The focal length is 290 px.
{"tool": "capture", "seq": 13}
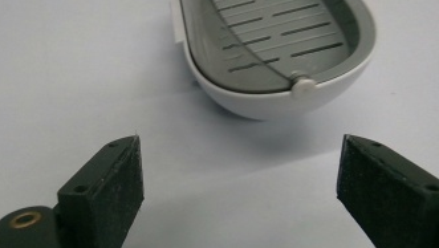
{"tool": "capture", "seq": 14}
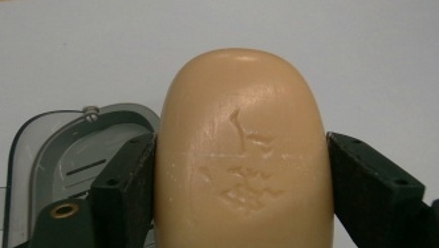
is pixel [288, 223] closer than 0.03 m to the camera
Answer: No
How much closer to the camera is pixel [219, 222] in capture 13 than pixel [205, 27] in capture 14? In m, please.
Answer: 0.193
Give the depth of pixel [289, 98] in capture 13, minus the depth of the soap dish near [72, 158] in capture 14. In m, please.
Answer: -0.054
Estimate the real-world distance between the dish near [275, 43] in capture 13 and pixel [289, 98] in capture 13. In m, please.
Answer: 0.046
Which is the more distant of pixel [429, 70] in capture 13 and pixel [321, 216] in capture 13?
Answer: pixel [429, 70] in capture 13
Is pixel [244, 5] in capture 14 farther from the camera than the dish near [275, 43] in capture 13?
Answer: Yes
